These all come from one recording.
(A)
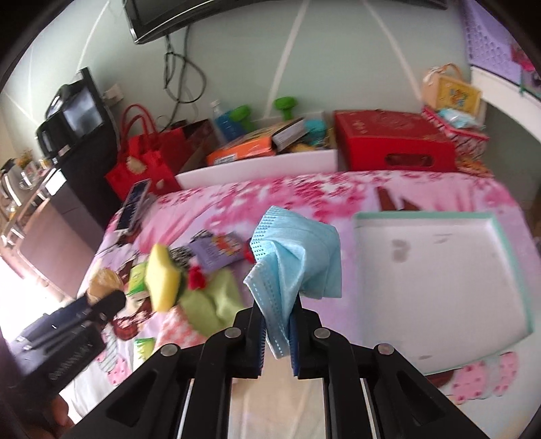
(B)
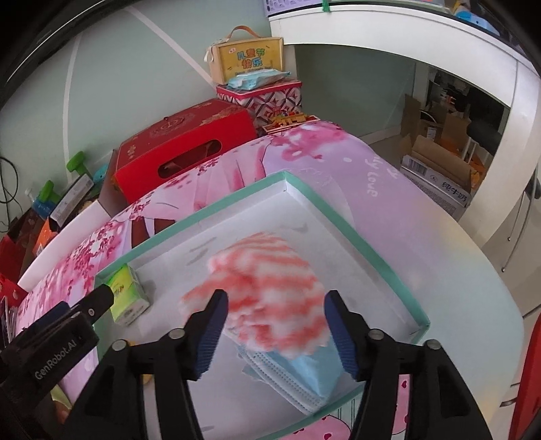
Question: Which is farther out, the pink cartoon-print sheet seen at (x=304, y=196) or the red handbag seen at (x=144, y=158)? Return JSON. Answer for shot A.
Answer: {"estimate": "red handbag"}

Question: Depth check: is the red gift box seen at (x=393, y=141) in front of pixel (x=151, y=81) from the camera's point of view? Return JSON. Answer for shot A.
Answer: {"estimate": true}

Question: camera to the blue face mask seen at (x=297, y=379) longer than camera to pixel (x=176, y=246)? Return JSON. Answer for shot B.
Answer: {"estimate": false}

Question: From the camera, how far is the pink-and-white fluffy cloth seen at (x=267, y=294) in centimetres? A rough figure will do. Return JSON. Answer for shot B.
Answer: {"estimate_cm": 12}

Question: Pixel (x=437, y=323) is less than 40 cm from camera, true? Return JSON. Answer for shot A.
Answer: {"estimate": true}

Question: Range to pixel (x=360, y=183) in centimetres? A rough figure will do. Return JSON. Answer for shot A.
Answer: {"estimate_cm": 38}

